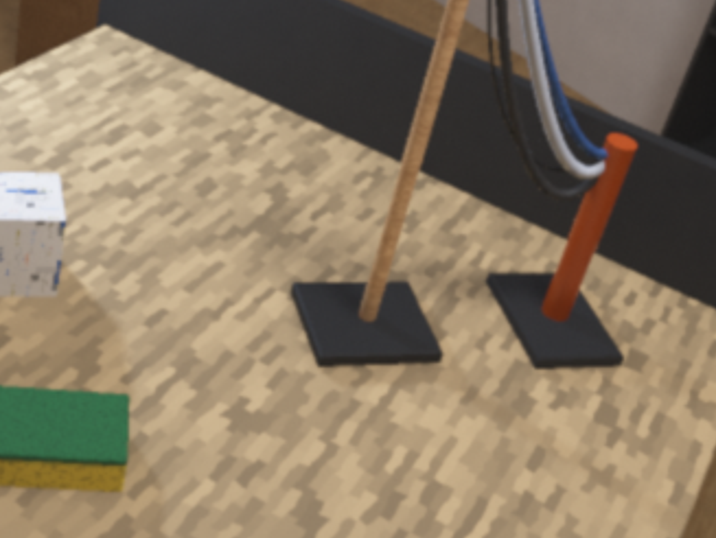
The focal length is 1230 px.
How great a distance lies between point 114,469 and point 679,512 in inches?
17.37

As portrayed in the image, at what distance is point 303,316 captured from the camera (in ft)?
3.47

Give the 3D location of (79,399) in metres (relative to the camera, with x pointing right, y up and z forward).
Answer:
(-0.200, -0.093, 0.891)

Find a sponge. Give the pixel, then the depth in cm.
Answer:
(51, 438), 85.6 cm

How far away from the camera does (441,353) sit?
1.05 metres

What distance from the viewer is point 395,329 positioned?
1063 mm

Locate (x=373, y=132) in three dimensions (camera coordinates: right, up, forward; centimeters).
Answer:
(1.6, 14.7, 131.0)

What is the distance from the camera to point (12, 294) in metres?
1.01

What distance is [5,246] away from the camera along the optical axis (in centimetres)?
97.6

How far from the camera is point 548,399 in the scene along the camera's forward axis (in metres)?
1.06

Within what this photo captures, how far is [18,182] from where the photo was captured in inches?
39.43

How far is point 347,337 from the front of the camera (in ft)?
3.41
